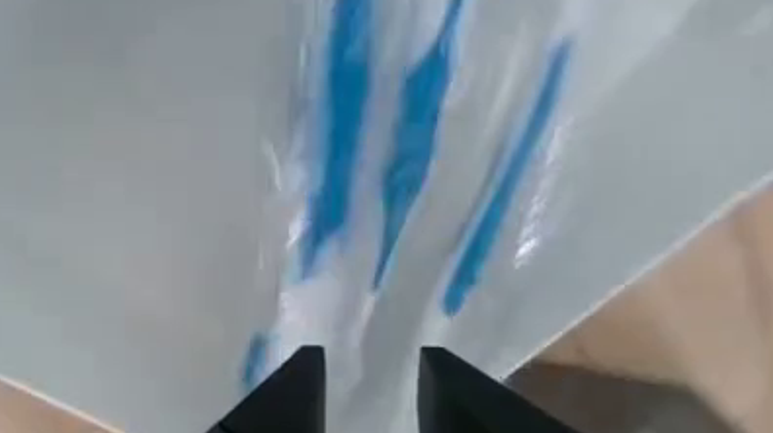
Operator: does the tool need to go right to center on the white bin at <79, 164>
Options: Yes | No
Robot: No
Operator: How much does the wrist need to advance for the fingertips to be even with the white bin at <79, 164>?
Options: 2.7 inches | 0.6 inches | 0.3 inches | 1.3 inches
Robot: 2.7 inches
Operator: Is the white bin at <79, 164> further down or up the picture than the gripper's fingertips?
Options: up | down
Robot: up
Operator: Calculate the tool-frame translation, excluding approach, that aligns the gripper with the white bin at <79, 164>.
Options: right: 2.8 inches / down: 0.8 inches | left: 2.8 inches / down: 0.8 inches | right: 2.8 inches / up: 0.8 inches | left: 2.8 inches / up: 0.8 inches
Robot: left: 2.8 inches / up: 0.8 inches
